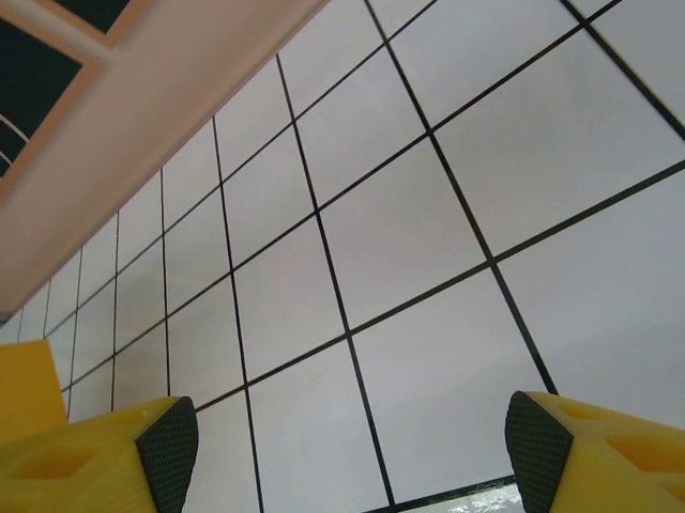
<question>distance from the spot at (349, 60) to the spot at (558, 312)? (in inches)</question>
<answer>Close to 10.1in.</answer>
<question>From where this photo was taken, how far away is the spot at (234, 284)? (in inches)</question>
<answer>It's roughly 14.1in from the lens.</answer>
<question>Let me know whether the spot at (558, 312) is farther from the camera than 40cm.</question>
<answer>No.</answer>
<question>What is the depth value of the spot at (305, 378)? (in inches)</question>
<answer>Around 11.1in.</answer>
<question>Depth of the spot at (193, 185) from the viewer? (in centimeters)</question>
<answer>Looks like 44.5cm.</answer>
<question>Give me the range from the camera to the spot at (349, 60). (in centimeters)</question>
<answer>The camera is 34.3cm from the spot at (349, 60).</answer>
